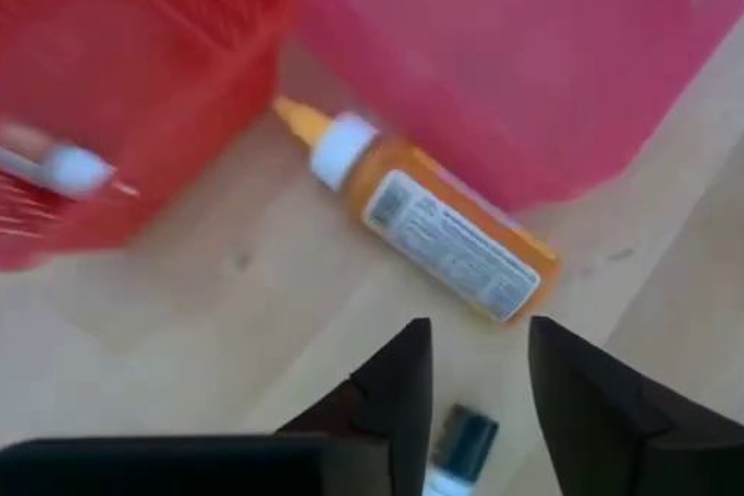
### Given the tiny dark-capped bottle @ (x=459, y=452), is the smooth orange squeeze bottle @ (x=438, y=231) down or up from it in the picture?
up

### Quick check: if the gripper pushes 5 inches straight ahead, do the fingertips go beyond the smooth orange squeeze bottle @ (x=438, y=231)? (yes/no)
yes

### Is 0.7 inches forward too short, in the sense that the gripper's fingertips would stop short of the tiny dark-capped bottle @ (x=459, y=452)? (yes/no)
yes

